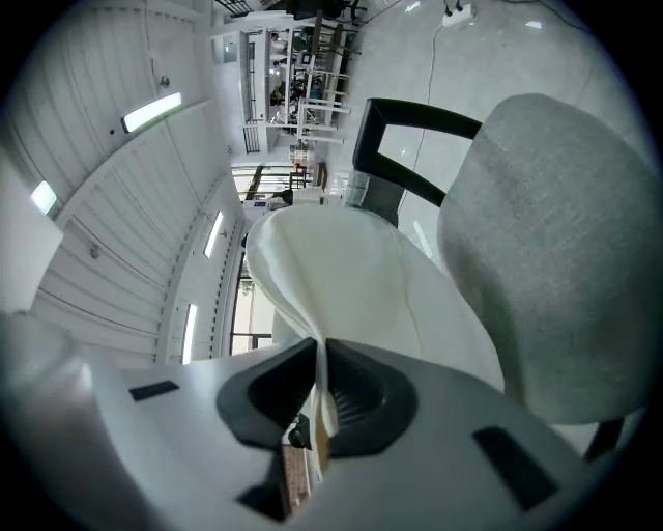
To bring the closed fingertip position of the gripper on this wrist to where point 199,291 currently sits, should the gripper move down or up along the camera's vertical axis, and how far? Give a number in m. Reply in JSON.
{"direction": "down", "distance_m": 0.489}

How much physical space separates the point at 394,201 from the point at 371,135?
121 mm

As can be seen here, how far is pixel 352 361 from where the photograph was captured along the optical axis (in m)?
0.07

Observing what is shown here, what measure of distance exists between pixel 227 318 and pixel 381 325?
4.45 meters

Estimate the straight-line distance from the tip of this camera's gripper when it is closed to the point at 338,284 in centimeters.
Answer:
4.4

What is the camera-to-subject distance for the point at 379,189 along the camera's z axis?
24.9 centimetres

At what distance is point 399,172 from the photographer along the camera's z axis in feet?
0.78

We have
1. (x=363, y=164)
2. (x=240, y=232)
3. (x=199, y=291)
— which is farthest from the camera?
(x=240, y=232)

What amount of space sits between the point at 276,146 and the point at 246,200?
10.666 feet

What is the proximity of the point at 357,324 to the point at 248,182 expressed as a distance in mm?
7107

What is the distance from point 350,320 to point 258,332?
4209mm

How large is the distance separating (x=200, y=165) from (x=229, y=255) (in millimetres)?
2535

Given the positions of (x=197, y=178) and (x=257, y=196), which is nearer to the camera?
(x=197, y=178)

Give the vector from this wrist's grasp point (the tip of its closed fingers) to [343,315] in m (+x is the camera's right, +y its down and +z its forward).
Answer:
(0.021, -0.016, 0.006)

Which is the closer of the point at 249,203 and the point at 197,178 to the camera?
the point at 197,178

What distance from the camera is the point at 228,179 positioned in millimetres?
3457

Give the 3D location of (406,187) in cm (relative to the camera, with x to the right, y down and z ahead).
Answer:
(15.5, -15.0, 26.0)

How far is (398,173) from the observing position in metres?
0.24

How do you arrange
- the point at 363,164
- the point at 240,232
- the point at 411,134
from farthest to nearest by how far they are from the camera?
the point at 240,232
the point at 411,134
the point at 363,164

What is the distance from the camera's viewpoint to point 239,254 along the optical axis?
4531mm

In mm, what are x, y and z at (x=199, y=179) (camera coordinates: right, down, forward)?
(-2543, -1744, 2430)

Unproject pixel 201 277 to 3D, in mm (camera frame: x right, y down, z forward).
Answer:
(-2616, 245, 2816)

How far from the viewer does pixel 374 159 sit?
22.0cm

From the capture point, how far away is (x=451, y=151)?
541 mm

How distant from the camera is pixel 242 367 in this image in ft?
0.22

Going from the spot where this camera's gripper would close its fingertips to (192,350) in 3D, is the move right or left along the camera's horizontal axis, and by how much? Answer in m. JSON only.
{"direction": "left", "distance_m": 2.500}

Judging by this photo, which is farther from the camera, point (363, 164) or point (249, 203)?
point (249, 203)
